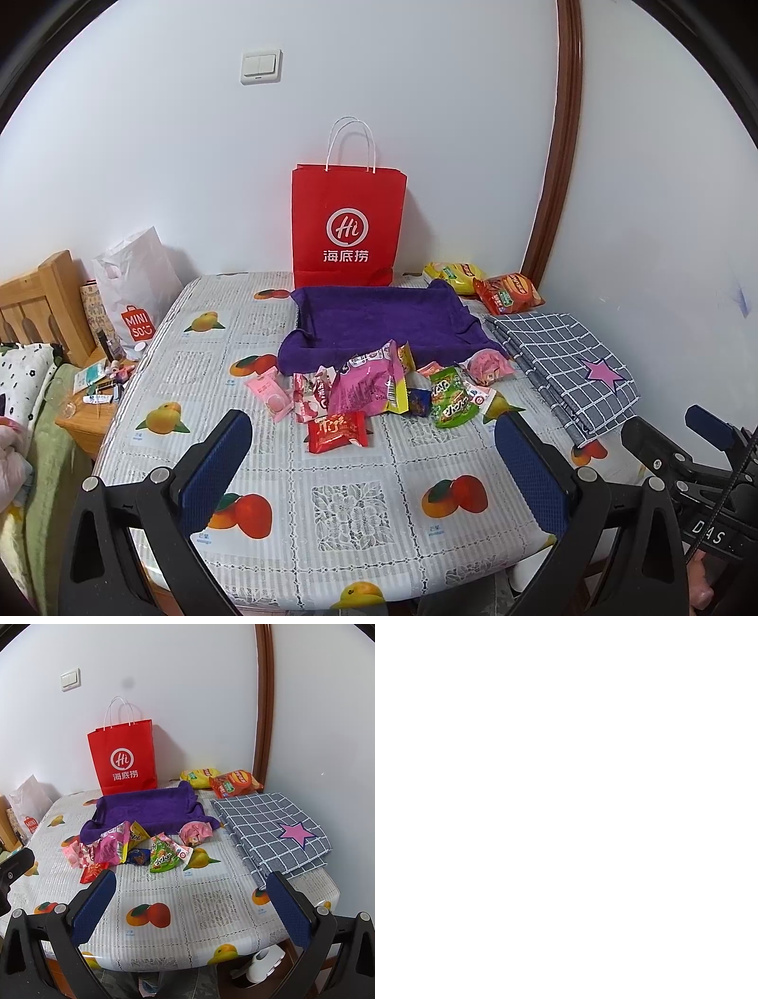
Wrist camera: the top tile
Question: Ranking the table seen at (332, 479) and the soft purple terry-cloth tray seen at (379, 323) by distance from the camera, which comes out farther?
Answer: the soft purple terry-cloth tray

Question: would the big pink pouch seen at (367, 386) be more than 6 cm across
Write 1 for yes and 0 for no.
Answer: 1

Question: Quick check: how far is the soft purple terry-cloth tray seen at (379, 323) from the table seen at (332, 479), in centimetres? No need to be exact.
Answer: 32 cm

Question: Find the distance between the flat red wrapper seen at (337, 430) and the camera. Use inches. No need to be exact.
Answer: 13 in

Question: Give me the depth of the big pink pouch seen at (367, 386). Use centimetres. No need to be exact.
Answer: 36 cm

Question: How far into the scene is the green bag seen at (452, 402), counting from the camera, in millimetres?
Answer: 371 mm

